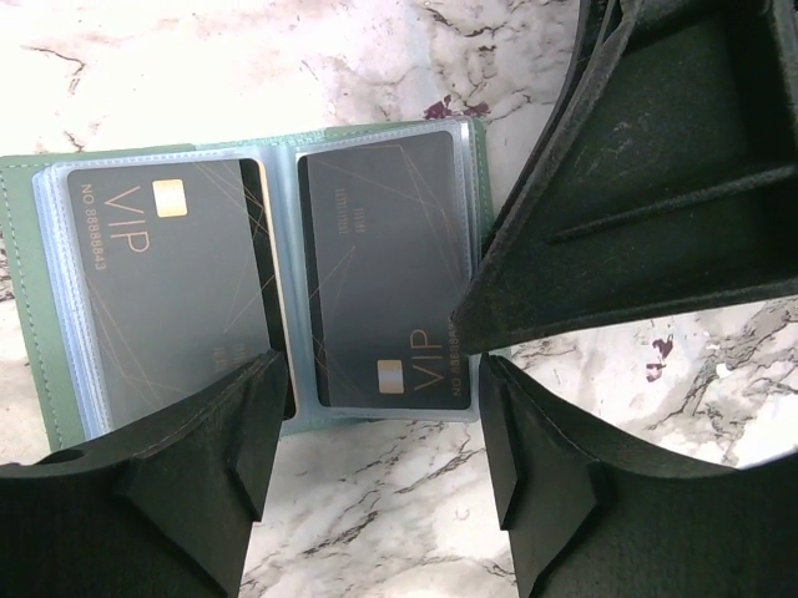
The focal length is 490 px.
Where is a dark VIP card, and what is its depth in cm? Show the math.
Position in the image: (387, 242)
Opposite edges: (378, 143), (399, 408)
Apparent span = √((399 − 378)² + (408 − 143)²) = 266 px
Real span ≈ 8.5 cm
Distance = focal length × real span ÷ apparent span = 490 × 8.5 ÷ 266 = 15.7 cm
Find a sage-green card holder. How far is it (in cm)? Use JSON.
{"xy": [172, 262], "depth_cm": 14.8}
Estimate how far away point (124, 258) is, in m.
0.144
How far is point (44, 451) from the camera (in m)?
0.160
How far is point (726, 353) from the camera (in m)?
0.217
